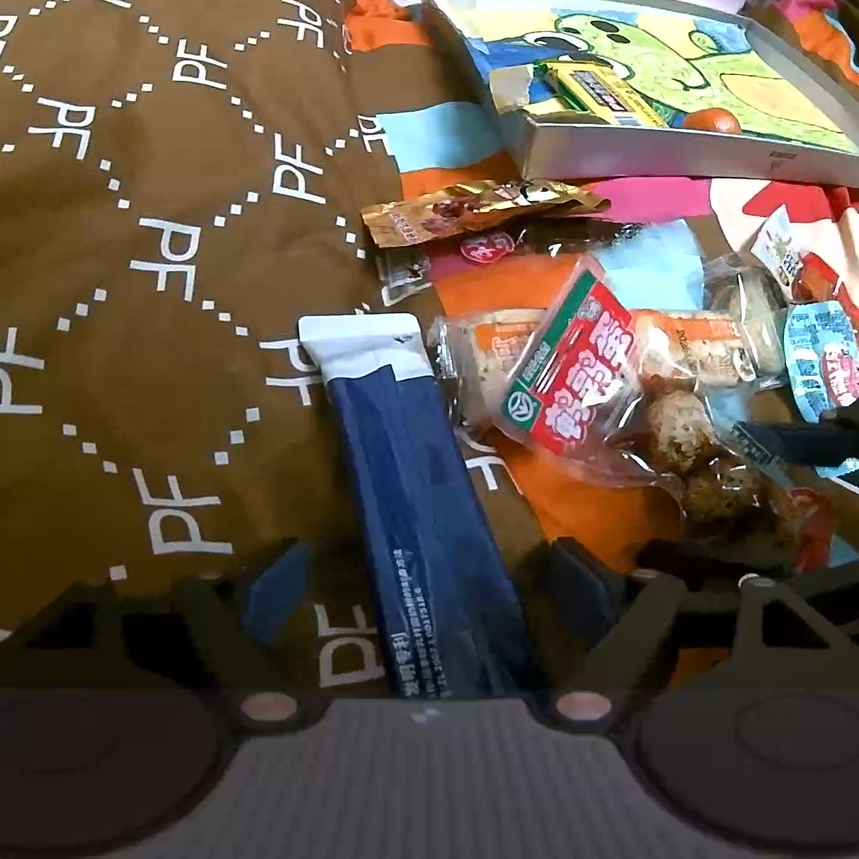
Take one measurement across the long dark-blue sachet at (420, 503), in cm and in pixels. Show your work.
Real size ≈ 3.3 cm
Edge pixels: (360, 520), (475, 489)
Size in pixels = √((475 − 360)² + (520 − 489)²) = 119 px
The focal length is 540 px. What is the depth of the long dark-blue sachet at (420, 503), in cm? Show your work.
Depth = focal length × real size ÷ size in pixels = 540 × 3.3 ÷ 119 = 15.0 cm
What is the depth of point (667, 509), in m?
0.17
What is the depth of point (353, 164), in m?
0.23
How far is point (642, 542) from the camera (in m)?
0.17
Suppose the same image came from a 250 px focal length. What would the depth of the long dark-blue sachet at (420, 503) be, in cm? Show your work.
Depth = focal length × real size ÷ size in pixels = 250 × 3.3 ÷ 119 = 6.9 cm
